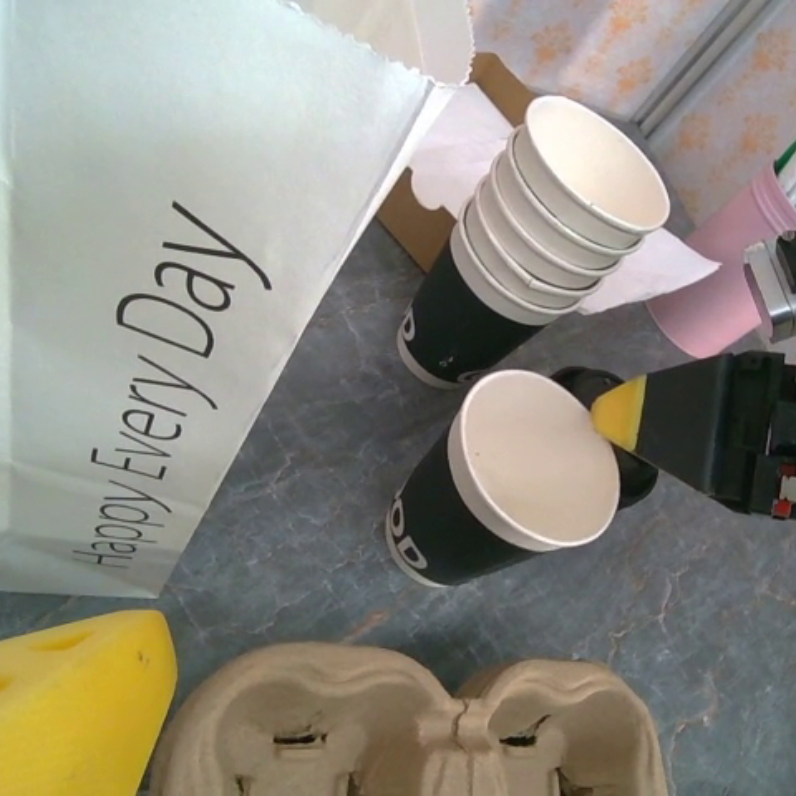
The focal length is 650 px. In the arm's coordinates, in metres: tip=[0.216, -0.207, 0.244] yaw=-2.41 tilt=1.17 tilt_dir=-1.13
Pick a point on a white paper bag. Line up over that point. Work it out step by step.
White paper bag: pixel (174, 165)
Spot straight below the gripper: (206, 767)
Gap right in the picture ≈ -0.061 m
Gap up in the picture ≈ 0.064 m
Picture right, in the arm's axes = (cos(yaw), sin(yaw)) = (cos(-2.41), sin(-2.41)) = (-0.744, -0.668)
Picture up, in the arm's axes = (-sin(yaw), cos(yaw)) = (0.668, -0.744)
Move = gap right × picture right + gap up × picture up = -0.061 × (-0.744, -0.668) + 0.064 × (0.668, -0.744) = (0.088, -0.007) m
New position = tip + move = (0.216, -0.207) + (0.088, -0.007) = (0.304, -0.214) m
Distance to move = √(0.088² + (-0.007)²) = 0.088 m
Lined up already (within 0.02 m)? 0.088 ≥ 0.02, so no
